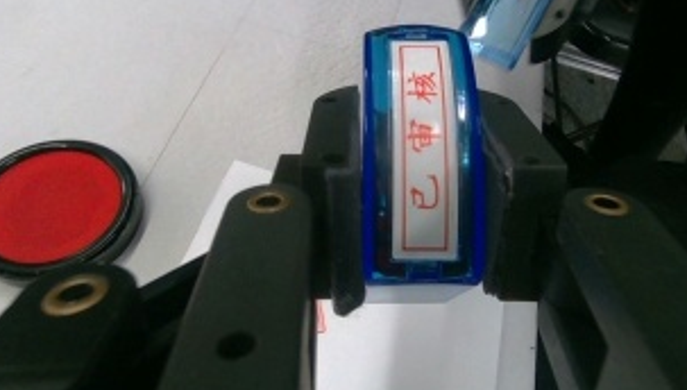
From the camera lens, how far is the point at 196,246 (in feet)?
0.757

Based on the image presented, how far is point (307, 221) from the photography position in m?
0.075

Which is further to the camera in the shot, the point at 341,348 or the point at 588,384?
the point at 341,348

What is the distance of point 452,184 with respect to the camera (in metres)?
0.093

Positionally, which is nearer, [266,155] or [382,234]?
[382,234]

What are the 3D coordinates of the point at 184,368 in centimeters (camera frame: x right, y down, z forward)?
(-1.6, 1.7, 5.1)

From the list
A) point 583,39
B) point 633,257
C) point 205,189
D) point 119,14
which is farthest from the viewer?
point 583,39

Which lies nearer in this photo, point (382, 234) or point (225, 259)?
point (225, 259)

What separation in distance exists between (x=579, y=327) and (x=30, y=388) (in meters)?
0.072

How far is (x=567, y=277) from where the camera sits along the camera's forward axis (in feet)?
0.253

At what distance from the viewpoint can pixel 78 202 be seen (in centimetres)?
22.3

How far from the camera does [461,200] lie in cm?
9.3

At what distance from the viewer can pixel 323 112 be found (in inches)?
4.10

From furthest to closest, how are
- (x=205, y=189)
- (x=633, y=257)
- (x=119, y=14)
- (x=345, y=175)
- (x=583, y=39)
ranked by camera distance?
(x=583, y=39), (x=119, y=14), (x=205, y=189), (x=345, y=175), (x=633, y=257)

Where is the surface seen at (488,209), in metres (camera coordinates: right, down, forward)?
(0.028, 0.003, 0.092)

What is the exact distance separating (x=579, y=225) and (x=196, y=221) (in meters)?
0.196

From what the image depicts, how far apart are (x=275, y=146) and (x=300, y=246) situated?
19.9 centimetres

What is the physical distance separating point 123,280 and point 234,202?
21 mm

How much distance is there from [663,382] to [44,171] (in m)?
0.247

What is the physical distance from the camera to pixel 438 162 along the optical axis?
9.4 cm

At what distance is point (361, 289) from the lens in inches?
3.80

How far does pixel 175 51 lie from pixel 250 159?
8.8 centimetres

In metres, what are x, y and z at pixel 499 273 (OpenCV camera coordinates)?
(0.029, 0.015, 0.090)
